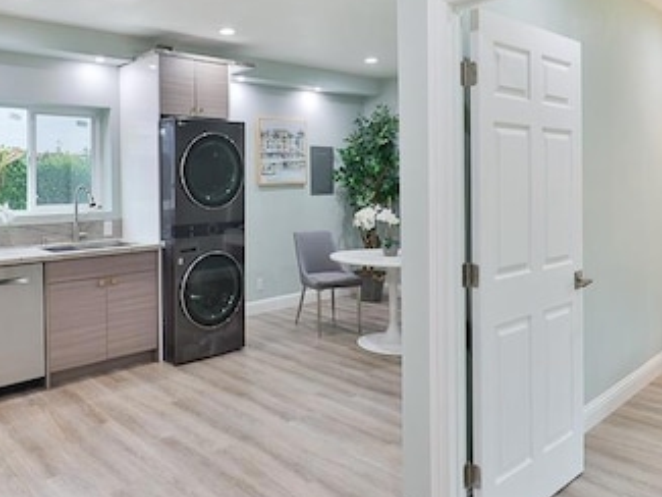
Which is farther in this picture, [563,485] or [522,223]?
[563,485]

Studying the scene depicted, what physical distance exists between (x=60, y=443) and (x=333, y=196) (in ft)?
14.1

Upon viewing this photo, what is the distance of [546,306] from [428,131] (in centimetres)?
99

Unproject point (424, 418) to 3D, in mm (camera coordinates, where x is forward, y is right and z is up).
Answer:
(2339, 328, -622)

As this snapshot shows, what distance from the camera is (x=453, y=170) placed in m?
2.12

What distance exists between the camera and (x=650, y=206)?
414 centimetres

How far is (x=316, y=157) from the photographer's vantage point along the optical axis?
644 cm

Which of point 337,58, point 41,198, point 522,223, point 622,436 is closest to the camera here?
point 522,223

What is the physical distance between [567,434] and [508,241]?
1.05 metres

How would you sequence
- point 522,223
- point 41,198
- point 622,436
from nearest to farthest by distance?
point 522,223 < point 622,436 < point 41,198

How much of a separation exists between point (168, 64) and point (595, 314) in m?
3.25

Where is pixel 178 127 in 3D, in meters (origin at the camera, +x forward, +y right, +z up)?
(4.07, -1.14, 0.91)

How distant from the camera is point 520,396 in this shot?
251 cm

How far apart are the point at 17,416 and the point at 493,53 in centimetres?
323

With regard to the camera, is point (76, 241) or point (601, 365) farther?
point (76, 241)

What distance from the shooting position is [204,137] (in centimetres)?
425

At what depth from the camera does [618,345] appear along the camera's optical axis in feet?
12.6

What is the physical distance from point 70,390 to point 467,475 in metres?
2.65

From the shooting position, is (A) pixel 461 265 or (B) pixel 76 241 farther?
(B) pixel 76 241

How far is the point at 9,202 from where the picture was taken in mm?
4000

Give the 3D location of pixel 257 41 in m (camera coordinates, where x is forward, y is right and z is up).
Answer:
(4.66, -0.63, 1.77)

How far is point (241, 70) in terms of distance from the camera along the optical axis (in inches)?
196

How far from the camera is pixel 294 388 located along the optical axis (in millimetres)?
3985
